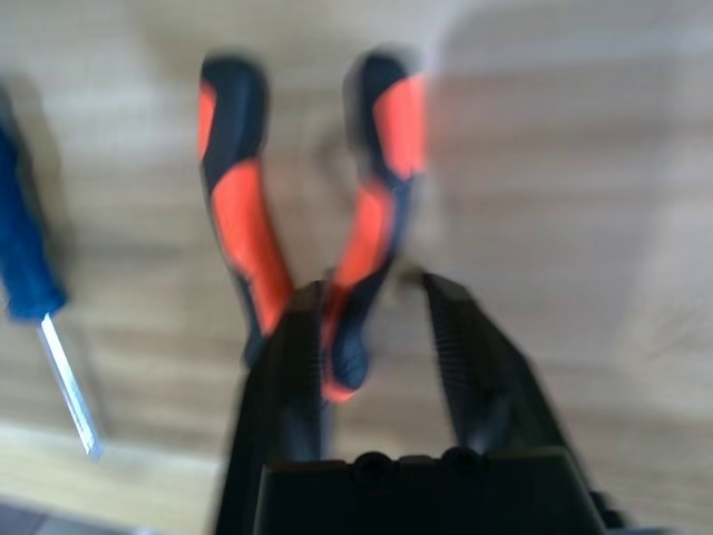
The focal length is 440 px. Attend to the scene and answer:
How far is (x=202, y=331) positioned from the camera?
0.173 meters

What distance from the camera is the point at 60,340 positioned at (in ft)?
0.650

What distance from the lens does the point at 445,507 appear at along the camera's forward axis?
62 millimetres

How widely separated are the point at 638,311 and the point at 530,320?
29mm

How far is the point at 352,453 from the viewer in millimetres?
174

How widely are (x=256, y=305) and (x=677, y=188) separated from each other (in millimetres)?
126

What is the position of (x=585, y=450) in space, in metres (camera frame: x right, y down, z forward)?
(0.078, 0.061, 0.144)

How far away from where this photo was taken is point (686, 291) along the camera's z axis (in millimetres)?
118

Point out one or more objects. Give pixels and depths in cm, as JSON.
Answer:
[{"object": "slim blue-handled screwdriver", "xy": [35, 289], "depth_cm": 17.3}]

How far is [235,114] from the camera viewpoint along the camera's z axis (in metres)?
0.130

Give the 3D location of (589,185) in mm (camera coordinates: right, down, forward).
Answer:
(64, -22, 116)

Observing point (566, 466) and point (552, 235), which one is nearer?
point (566, 466)

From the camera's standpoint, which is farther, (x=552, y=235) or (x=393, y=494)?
(x=552, y=235)

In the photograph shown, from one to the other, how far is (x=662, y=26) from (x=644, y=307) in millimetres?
72

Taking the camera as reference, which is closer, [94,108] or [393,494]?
[393,494]

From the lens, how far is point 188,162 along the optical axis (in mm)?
147

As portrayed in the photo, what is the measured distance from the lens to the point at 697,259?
0.115 metres

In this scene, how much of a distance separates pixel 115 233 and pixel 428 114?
4.91 inches
